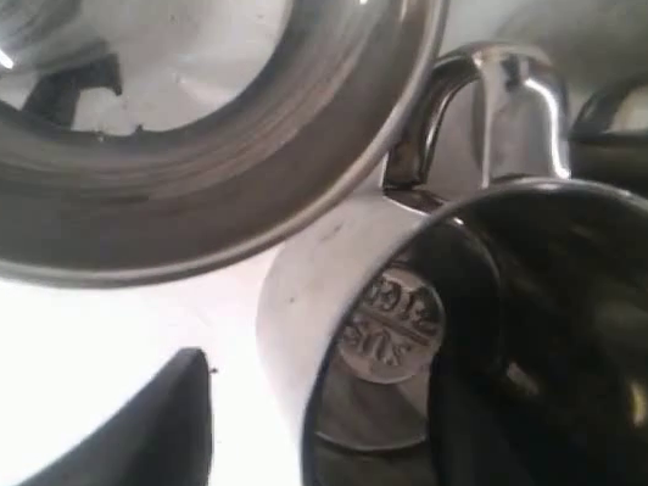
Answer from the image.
Pixel column 42, row 213 or pixel column 396, row 470, farther from camera?
Pixel column 396, row 470.
Say which is nearer to the lens: pixel column 156, row 197 or pixel column 424, row 328.
Pixel column 156, row 197.
depth check: pixel column 465, row 239 vs pixel column 491, row 484, which is farther
Pixel column 465, row 239.
What depth does the camera see pixel column 305, row 161 at?
10.8 cm.
Q: distance between pixel column 156, row 197 and pixel column 424, row 328?
9.5 cm.
Give an estimate of the distance between pixel column 305, row 161 and pixel column 491, row 484.
6.0 cm.
